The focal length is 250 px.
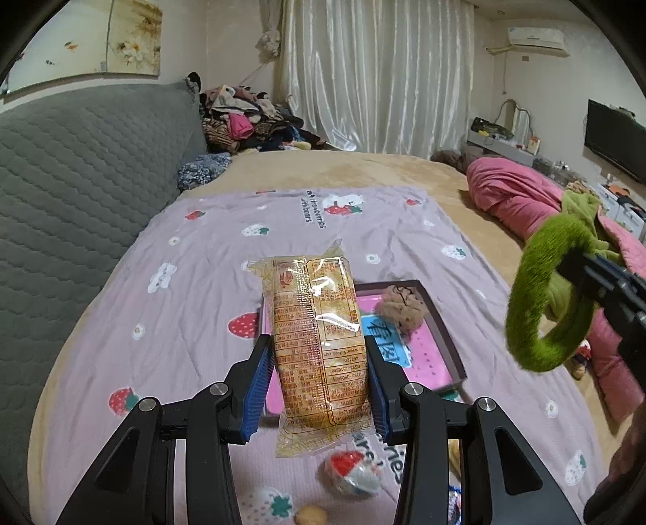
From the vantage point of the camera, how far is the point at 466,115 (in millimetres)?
2189

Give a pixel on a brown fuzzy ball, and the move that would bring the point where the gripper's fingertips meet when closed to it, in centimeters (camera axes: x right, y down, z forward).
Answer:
[401, 309], offset (13.6, 1.9, 26.3)

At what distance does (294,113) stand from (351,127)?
57.7 cm

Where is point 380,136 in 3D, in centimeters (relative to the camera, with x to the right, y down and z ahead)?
(64.6, -147.9, 228.5)

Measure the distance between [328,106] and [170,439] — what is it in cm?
255.7

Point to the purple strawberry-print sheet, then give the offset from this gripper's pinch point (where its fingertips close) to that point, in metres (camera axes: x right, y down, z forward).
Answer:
[194,282], offset (-0.266, -0.022, 0.356)

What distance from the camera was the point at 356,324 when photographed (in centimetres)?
10.9

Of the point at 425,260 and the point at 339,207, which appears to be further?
the point at 339,207

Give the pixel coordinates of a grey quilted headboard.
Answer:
(81, 181)

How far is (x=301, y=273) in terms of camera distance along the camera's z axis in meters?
0.12

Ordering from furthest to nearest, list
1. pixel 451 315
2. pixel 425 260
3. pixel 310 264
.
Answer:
pixel 425 260 → pixel 451 315 → pixel 310 264

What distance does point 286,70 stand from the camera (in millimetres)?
1755

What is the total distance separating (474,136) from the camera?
221.1cm

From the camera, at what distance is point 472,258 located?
57.4 cm

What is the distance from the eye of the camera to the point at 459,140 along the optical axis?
240.6cm

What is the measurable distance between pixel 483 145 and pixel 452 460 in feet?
10.02

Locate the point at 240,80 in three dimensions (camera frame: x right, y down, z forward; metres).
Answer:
(-0.777, -1.920, 1.796)

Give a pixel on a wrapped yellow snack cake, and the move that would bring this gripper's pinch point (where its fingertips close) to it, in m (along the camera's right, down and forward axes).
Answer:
(317, 339), offset (-0.001, -0.008, -0.027)

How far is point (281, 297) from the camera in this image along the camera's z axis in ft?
0.36

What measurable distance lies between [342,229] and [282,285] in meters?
0.56

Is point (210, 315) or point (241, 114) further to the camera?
point (241, 114)
